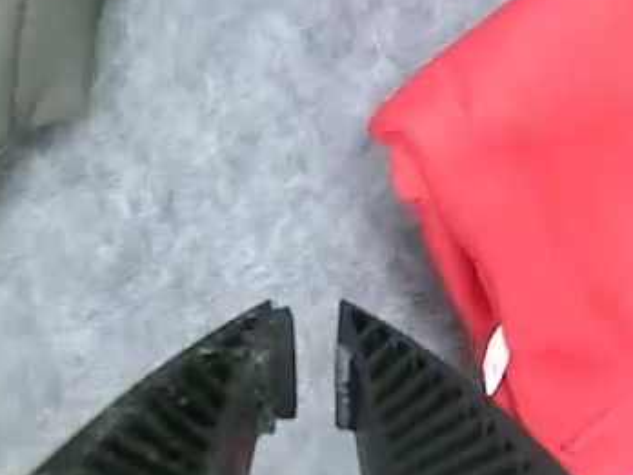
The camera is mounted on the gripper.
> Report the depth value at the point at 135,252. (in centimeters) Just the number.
22.6
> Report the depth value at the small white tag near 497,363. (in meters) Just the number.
0.243
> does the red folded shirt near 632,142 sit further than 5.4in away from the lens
Yes.
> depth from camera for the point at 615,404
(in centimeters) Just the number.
27.4
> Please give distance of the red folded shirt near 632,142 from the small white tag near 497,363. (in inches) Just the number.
3.1
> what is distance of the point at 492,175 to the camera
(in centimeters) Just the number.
22.3
